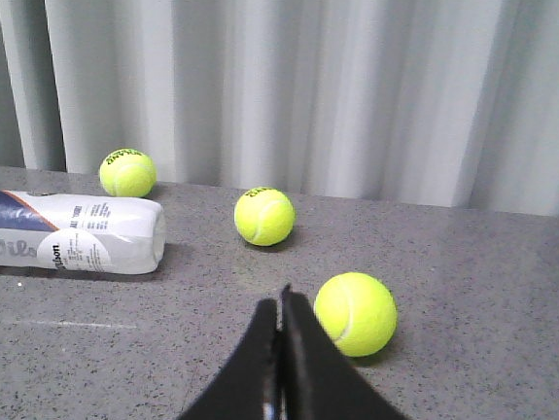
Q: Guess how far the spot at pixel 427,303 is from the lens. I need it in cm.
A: ~47.4 cm.
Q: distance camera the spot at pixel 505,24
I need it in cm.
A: ~59.3 cm.
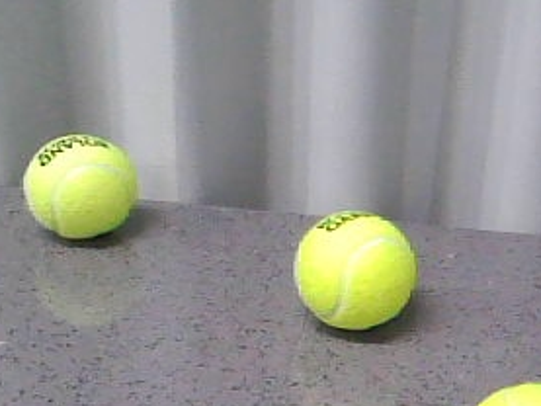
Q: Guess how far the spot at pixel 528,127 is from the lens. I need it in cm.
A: ~65.3 cm.
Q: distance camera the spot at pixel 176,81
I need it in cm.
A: ~66.9 cm.
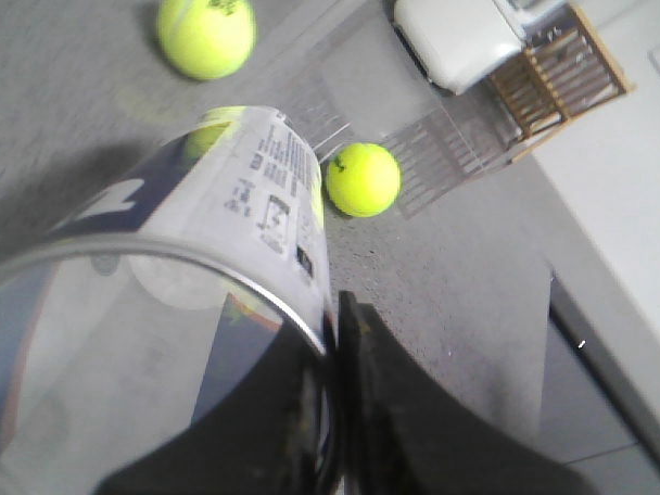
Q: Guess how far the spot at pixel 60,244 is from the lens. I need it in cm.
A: ~9.5 cm.
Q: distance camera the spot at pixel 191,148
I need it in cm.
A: ~15.8 cm.
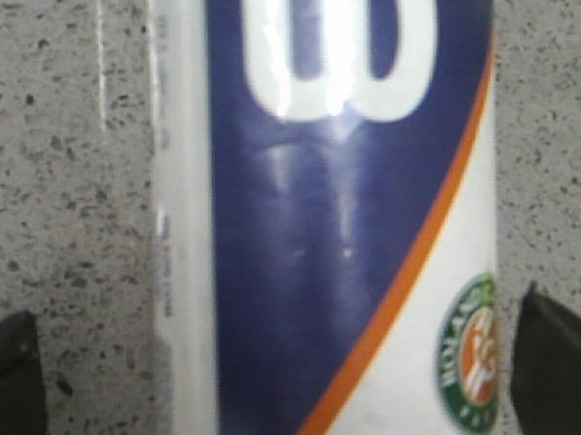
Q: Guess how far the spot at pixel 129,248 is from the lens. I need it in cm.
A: ~17.4 cm.
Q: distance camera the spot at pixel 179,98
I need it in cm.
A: ~9.3 cm.
